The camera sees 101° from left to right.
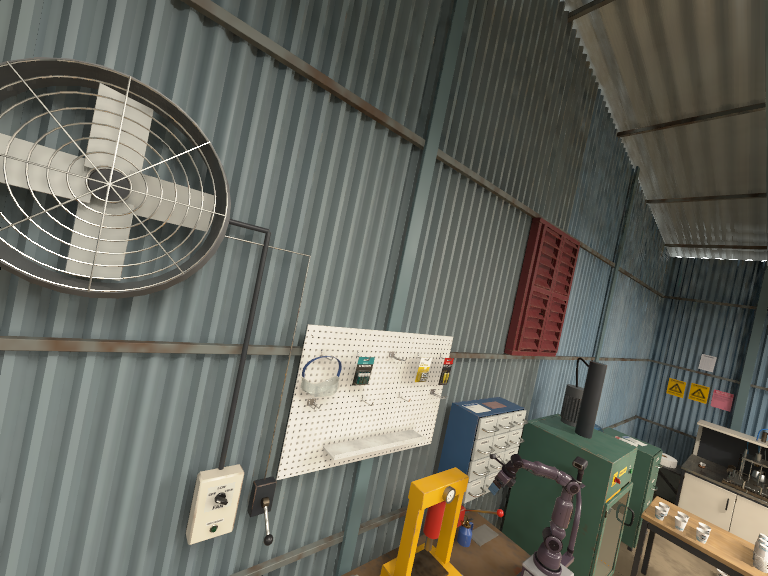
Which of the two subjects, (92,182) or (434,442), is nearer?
(92,182)

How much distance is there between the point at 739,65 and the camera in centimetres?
220.5

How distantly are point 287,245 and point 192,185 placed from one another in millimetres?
364

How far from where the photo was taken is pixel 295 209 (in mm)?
1236

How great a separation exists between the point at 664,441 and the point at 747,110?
4.604 meters

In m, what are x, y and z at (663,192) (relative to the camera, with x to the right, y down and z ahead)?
(3.251, -1.111, 3.709)

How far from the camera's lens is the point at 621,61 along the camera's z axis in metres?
2.442

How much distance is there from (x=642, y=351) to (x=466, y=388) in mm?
4289

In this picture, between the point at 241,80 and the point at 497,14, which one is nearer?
the point at 241,80

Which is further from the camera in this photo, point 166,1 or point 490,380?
point 490,380

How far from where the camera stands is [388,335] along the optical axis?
1.496m

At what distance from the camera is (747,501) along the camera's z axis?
3370 millimetres

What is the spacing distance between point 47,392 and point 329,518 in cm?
124.9

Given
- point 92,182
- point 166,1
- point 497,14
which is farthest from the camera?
point 497,14

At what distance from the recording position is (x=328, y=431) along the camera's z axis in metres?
1.360

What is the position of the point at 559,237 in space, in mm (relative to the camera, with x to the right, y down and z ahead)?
(1330, -383, 2417)

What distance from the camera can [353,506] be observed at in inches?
60.53

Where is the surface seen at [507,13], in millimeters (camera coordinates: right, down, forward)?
(712, -1583, 1839)

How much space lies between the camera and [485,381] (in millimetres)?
2205

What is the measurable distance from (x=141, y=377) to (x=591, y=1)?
3271 millimetres

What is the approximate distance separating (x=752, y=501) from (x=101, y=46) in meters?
5.997

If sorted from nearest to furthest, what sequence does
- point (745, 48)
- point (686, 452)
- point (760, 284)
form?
point (745, 48)
point (760, 284)
point (686, 452)

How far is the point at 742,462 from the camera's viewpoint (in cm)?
359.9
